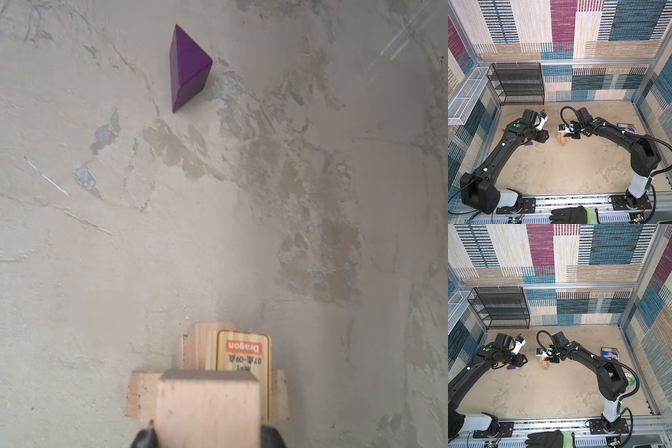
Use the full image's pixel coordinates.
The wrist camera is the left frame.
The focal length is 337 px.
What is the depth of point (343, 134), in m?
0.34
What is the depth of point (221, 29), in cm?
32.2
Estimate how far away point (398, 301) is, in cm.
30.3
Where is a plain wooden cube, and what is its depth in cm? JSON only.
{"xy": [208, 435], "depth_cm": 9.0}
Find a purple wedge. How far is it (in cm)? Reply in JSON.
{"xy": [187, 68], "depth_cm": 26.1}
